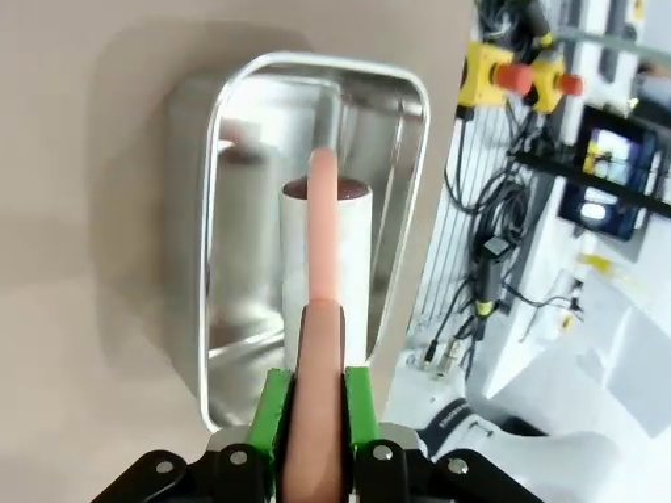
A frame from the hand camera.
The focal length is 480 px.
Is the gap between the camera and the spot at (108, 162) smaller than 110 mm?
no
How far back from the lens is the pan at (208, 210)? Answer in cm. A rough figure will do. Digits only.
17
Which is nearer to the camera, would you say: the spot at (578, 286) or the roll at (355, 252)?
roll at (355, 252)
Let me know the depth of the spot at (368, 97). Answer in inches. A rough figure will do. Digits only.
10
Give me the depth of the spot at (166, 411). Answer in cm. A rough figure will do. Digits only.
27
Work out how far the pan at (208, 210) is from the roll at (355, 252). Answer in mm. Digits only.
69
